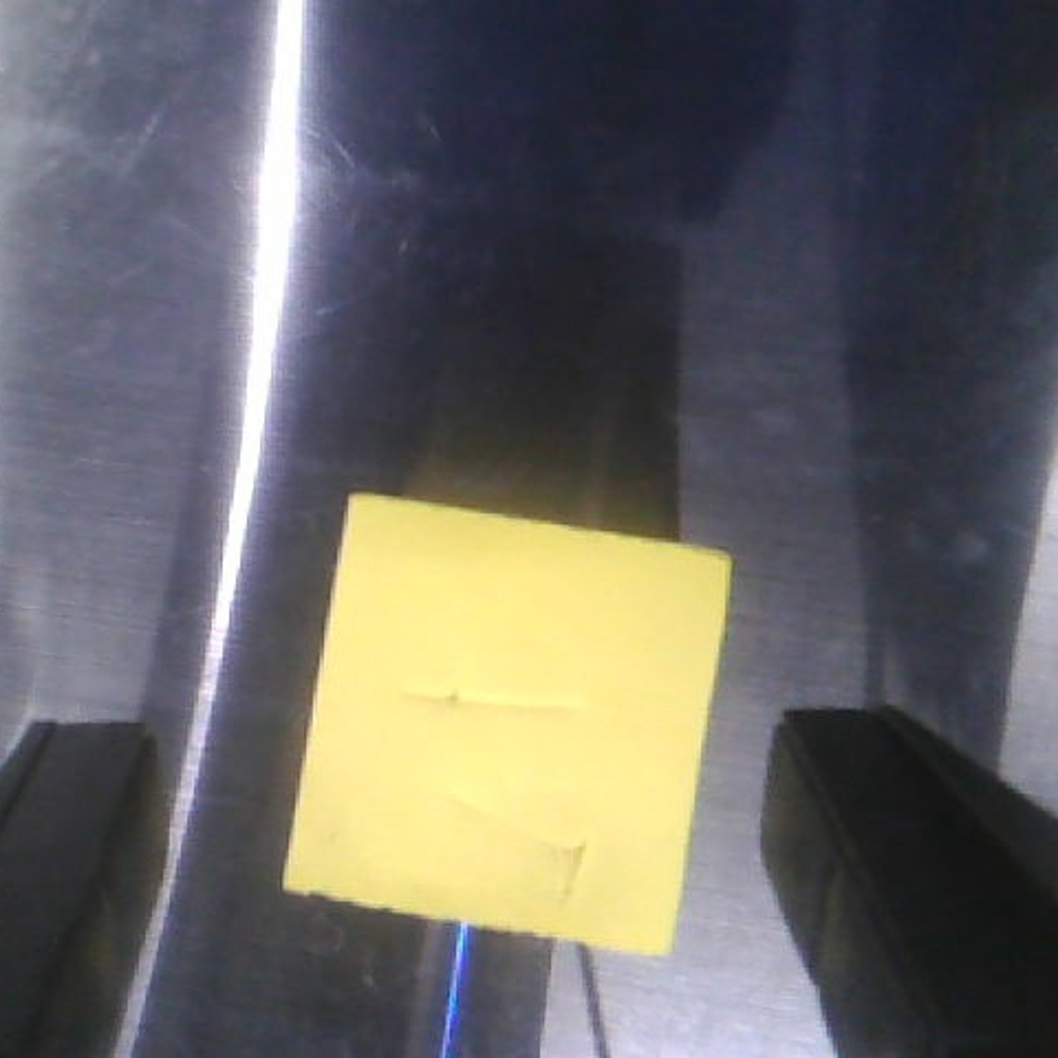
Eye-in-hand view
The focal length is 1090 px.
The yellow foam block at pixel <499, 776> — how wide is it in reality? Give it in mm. 57 mm.
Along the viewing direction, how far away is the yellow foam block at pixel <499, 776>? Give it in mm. 161 mm.
